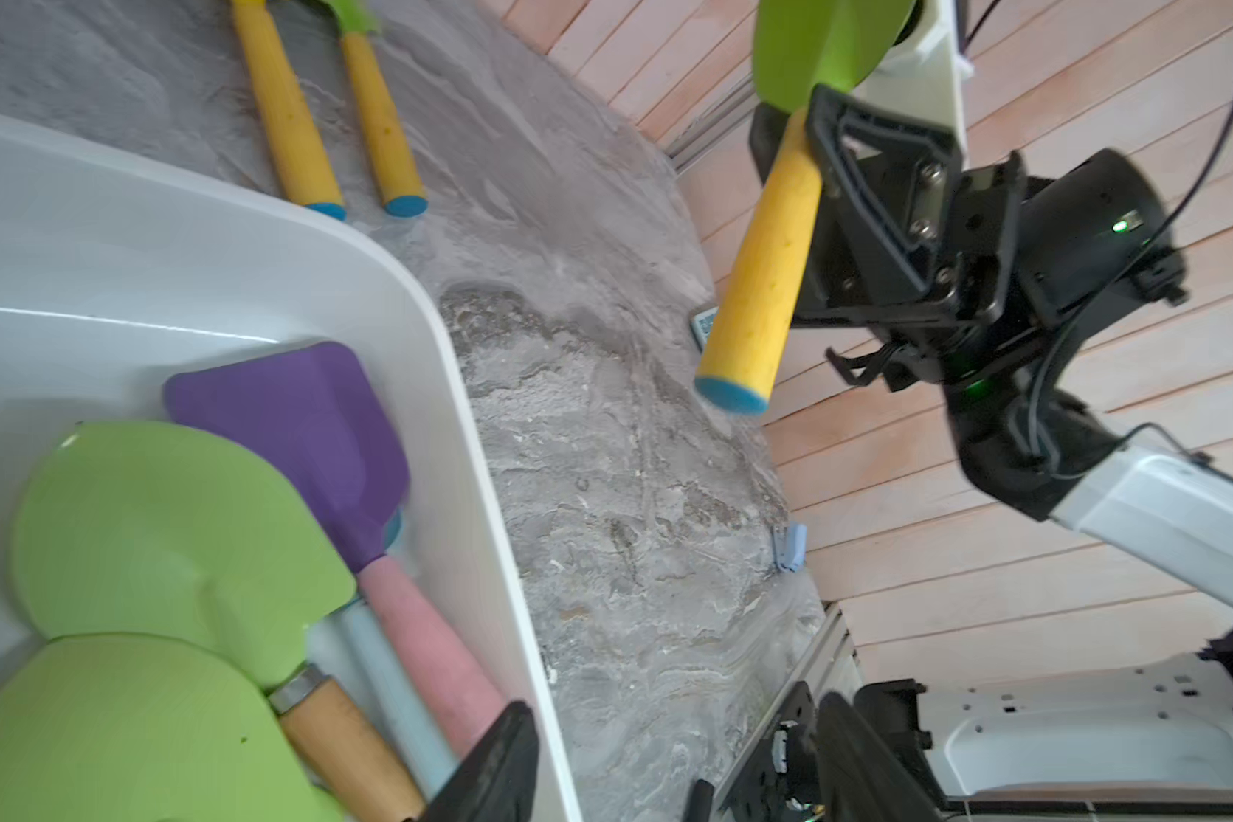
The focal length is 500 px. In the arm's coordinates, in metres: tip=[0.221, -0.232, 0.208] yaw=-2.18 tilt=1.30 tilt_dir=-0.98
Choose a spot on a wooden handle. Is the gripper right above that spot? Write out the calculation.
Wooden handle: at (332, 735)
Where the gripper would land: (296, 774)
Offset right in the picture ≈ 0.005 m
Offset up in the picture ≈ 0.012 m
Picture right, in the arm's axes = (cos(yaw), sin(yaw)) = (cos(-2.18), sin(-2.18)) = (-0.572, -0.820)
Picture up, in the arm's axes = (-sin(yaw), cos(yaw)) = (0.820, -0.572)
Move = offset right × picture right + offset up × picture up = 0.005 × (-0.572, -0.820) + 0.012 × (0.820, -0.572) = (0.007, -0.011) m
Target = tip + move = (0.221, -0.232) + (0.007, -0.011) = (0.228, -0.243) m
Distance to move = √(0.007² + (-0.011)²) = 0.013 m
Lined up (within 0.02 m)? 0.013 < 0.02, so yes
